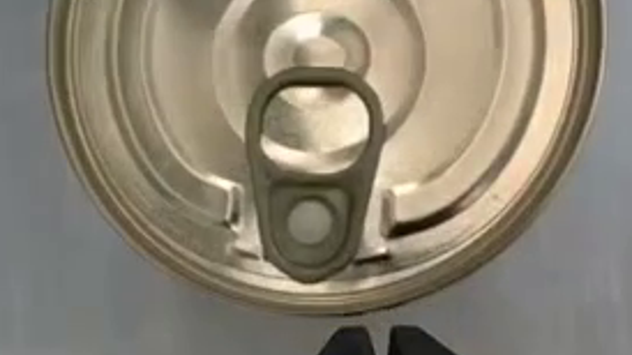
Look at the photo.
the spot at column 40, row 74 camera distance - 17 cm
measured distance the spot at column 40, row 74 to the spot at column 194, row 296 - 6 cm
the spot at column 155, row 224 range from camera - 11 cm
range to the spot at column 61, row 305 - 17 cm
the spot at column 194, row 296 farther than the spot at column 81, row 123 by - 5 cm
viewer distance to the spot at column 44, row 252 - 17 cm
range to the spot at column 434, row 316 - 16 cm
